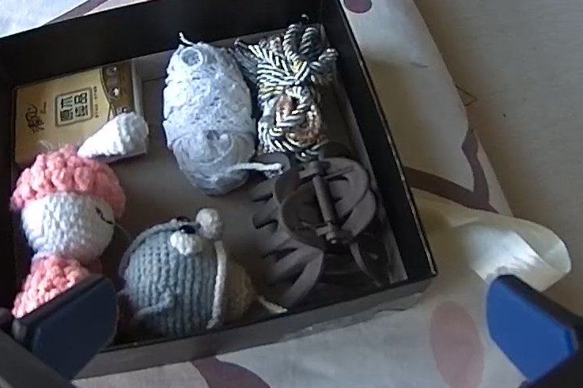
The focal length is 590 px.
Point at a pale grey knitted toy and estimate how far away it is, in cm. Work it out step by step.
Location: (173, 279)
Edge pixels: (129, 302), (228, 257)
Apparent size = √((228 − 129)² + (302 − 257)²) = 109 px
Real size ≈ 4.9 cm
Distance from the camera = focal length × real size / apparent size = 590 × 4.9 / 109 = 26.5 cm
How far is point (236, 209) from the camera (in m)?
0.31
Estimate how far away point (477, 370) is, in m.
0.28
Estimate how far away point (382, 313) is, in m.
0.28
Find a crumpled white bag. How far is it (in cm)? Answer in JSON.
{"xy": [507, 242], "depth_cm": 29.2}
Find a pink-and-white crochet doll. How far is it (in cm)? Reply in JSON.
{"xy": [70, 212], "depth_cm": 24.7}
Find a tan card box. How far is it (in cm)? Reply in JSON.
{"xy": [72, 110], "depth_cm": 31.2}
